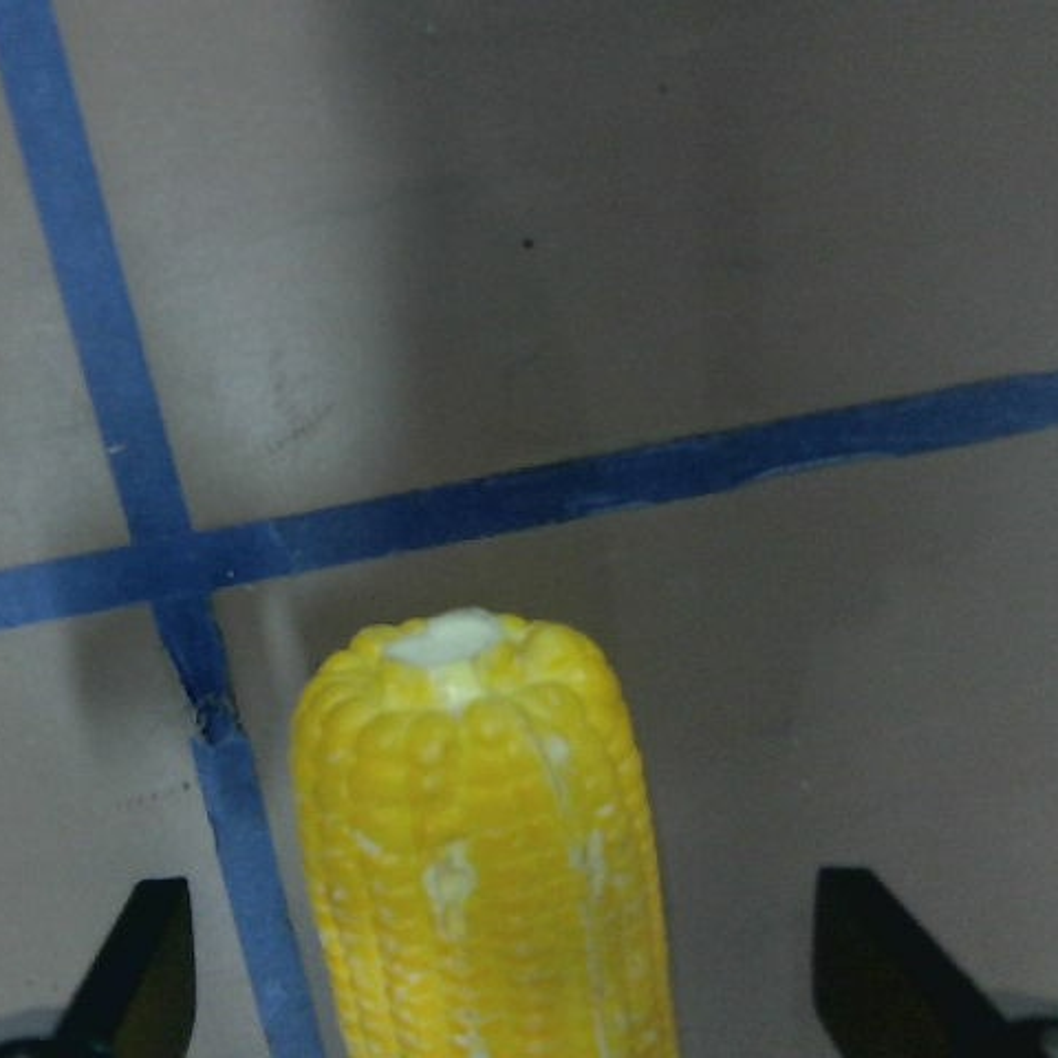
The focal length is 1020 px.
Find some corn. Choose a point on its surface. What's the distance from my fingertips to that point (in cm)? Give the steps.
Where the fingertips would meet: pixel (495, 899), depth ≈ 16.0 cm
Corn: pixel (477, 827), depth ≈ 13.0 cm
Ahead = object depth - fingertip depth = 13.0 - 16.0 = -3.0 cm
Right of the fingertips ≈ -0.5 cm
Down from the fingertips ≈ -2.0 cm
Straight-line distance = √(ahead² + right² + down²) = √((-3.0)² + (-0.5)² + (-2.0)²) = 3.6 cm
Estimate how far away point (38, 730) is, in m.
0.172
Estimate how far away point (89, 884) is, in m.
0.181
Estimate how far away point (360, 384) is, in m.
0.159
